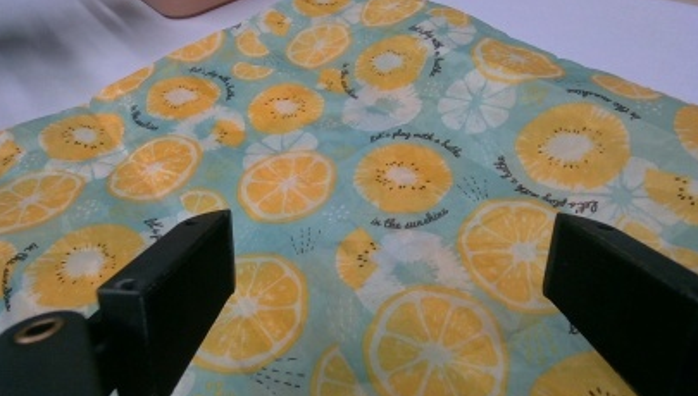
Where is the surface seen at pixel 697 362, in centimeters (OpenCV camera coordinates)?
(5.6, 2.7, 6.0)

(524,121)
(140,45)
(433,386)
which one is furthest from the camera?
(140,45)

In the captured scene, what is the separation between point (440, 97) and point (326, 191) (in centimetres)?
9.6

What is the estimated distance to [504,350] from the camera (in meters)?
0.134

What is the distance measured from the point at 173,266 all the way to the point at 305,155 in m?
0.144

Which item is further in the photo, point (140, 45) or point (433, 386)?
point (140, 45)

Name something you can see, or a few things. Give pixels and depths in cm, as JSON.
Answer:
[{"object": "cloth", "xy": [400, 174], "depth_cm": 19.1}]

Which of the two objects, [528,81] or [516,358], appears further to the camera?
[528,81]

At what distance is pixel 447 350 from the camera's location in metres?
0.136

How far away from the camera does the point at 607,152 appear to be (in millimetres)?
188

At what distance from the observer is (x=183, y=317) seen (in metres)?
0.071

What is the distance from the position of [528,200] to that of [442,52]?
12.2cm

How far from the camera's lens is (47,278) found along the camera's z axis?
0.160 metres

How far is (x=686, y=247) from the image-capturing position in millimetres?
154

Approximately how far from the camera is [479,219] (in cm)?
17.0

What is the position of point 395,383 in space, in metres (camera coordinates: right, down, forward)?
(0.016, 0.065, 0.130)

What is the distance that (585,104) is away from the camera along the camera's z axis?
0.678ft

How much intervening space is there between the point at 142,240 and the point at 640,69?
32.4cm
